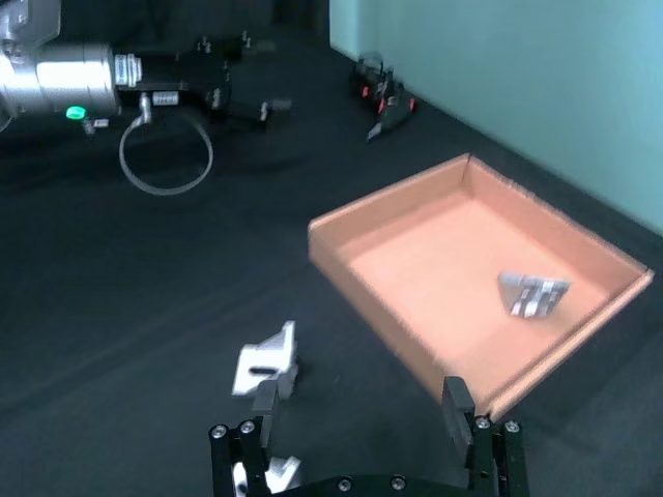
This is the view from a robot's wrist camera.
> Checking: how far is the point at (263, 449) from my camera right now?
About 128 mm.
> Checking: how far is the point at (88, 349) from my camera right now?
About 300 mm.
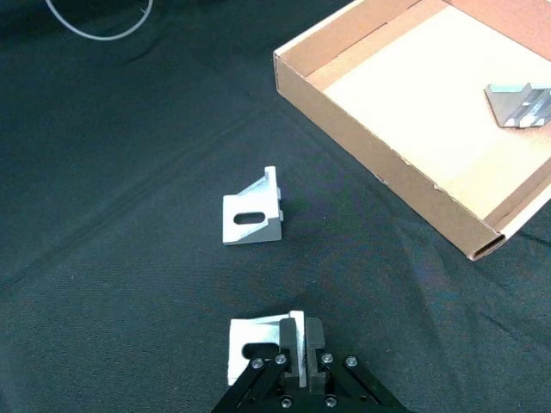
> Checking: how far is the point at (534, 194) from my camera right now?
About 207 mm.
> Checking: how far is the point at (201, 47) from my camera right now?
About 319 mm.
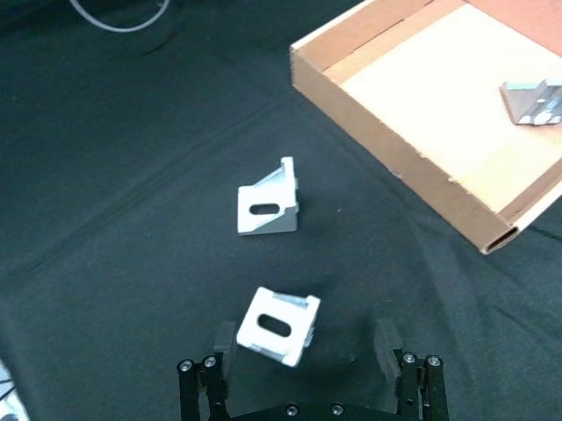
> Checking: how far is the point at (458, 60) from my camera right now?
About 299 mm.
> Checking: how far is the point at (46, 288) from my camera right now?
About 229 mm.
